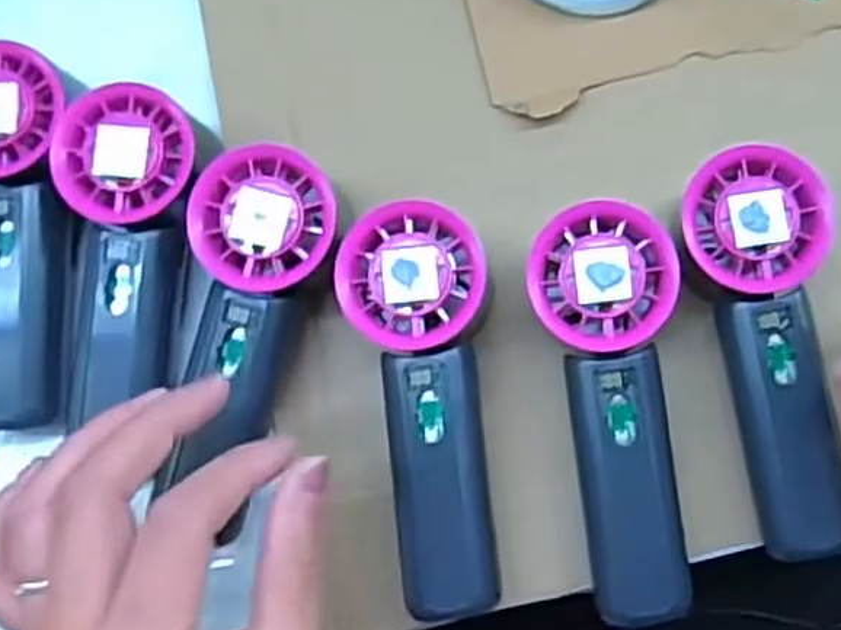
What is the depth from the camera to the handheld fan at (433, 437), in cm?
36.0
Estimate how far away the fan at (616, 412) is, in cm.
35.7
